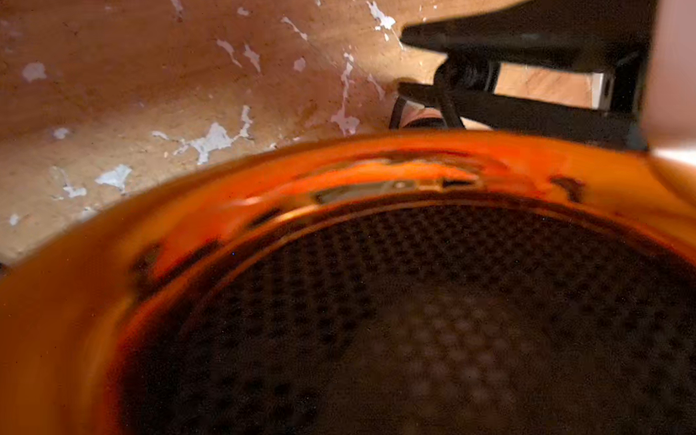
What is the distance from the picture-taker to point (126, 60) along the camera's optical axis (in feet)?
0.538

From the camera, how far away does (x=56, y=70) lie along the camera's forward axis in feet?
0.504

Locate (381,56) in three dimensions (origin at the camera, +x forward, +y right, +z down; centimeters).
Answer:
(23.2, 1.9, -7.9)

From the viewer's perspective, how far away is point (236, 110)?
18.9 cm

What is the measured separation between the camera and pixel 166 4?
0.550 ft

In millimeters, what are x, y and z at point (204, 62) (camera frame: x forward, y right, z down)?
(179, -50, -54)

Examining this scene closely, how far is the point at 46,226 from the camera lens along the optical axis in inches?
6.29

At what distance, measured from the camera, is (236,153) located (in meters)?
0.193

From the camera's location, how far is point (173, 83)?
174 millimetres

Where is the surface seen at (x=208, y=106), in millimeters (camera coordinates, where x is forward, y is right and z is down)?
(183, -49, -39)

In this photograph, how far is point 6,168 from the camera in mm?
151

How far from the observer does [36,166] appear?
15.5 centimetres
